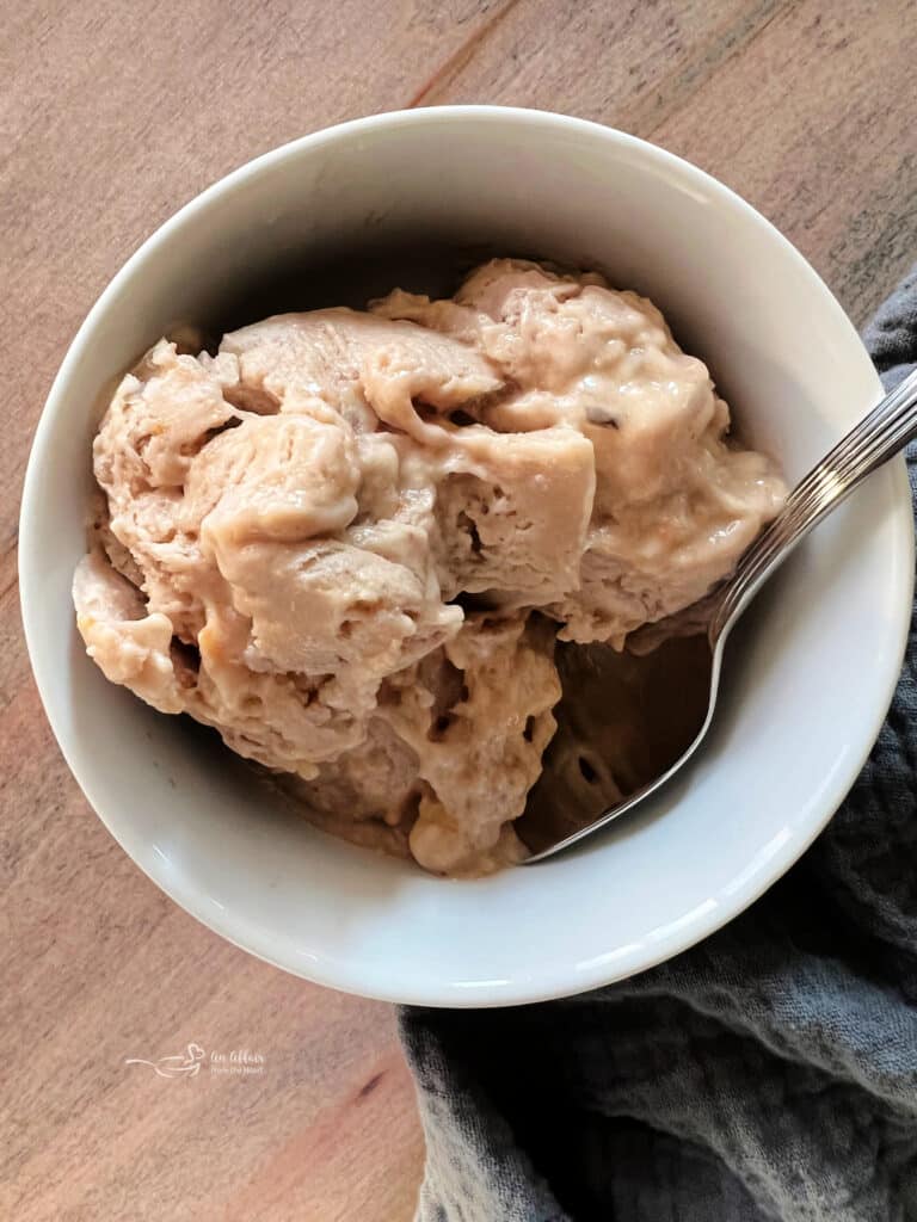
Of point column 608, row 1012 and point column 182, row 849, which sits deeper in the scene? point column 608, row 1012
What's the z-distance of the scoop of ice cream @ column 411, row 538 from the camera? 247 mm
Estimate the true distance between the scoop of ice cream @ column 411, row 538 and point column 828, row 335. 71 mm
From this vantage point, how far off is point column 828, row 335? 256 mm
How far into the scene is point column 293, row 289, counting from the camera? 279 mm
